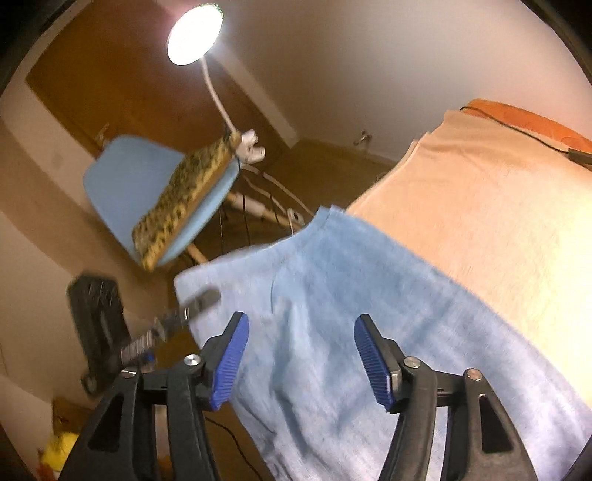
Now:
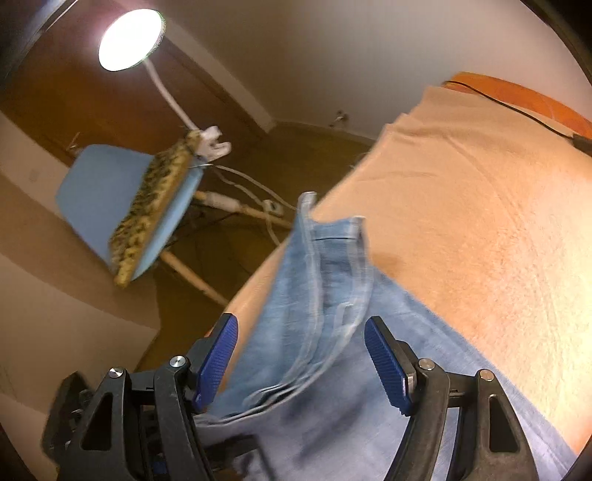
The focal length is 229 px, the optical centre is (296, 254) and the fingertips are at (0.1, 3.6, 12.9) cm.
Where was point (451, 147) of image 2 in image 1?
[466, 161]
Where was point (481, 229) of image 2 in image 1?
[488, 225]
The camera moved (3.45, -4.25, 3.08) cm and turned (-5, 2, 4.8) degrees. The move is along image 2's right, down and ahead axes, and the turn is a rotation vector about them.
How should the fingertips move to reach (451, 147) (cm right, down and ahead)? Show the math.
Same point in image 1: (466, 161)
Lens distortion: too large to triangulate
Depth by eye ≈ 18.4 cm
Right of the camera ≈ 16.7 cm
Down from the camera ≈ -11.5 cm
From the fingertips = (right, down, depth) - fingertips = (16.7, -11.5, 18.4) - (0.1, 3.6, 12.9) = (16.6, -15.1, 5.5) cm
Is that point where the fingertips would close? no
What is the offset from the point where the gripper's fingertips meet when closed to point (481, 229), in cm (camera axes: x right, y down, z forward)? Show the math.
Same point in image 1: (488, 225)
Lens distortion: too large to triangulate
Depth by eye ≈ 14.3 cm
Right of the camera ≈ 15.3 cm
Down from the camera ≈ -2.1 cm
From the fingertips = (right, down, depth) - fingertips = (15.3, -2.1, 14.3) - (0.1, 3.6, 12.9) = (15.2, -5.7, 1.4) cm
Is that point where the fingertips would close? no
